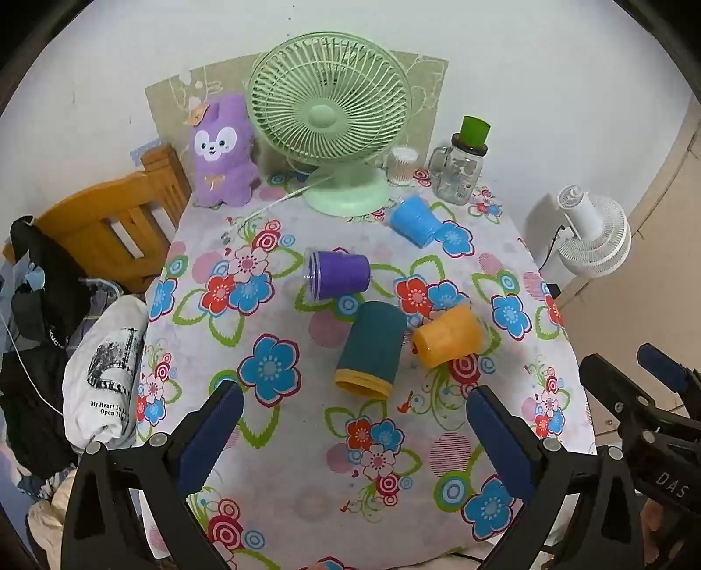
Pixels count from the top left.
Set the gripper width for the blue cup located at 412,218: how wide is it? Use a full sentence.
The span of the blue cup located at 412,218 from edge to edge is 7.7 cm.

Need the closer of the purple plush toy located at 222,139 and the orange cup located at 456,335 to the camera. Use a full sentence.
Of the purple plush toy located at 222,139 and the orange cup located at 456,335, the shallower in depth is the orange cup.

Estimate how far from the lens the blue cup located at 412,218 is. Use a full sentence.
The blue cup located at 412,218 has a depth from the camera of 40.5 cm.

